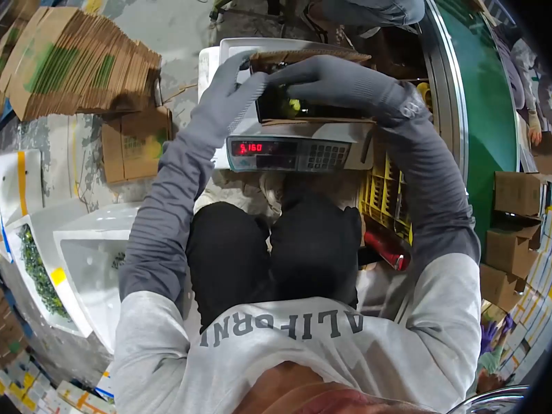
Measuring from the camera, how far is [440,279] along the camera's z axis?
0.565ft

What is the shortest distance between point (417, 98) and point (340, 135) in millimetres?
274

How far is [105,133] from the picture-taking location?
0.527 m

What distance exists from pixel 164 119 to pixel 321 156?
47.6 cm

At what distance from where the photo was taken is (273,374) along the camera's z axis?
0.571 ft

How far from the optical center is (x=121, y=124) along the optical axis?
52.7cm

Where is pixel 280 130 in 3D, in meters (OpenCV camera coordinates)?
(0.013, -0.160, 0.425)

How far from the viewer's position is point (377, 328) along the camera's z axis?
189mm

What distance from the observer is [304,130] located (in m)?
0.423

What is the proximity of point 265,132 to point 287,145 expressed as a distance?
0.229 ft

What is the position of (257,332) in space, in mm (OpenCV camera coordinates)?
(-17, 140, 206)

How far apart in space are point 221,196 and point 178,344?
0.510 metres

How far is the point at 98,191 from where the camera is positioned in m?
0.608

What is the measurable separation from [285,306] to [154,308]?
0.541 feet

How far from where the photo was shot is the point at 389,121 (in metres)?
0.206

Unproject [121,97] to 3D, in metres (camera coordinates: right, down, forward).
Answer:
(-0.407, -0.305, 0.404)

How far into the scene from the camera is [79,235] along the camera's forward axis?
0.330m
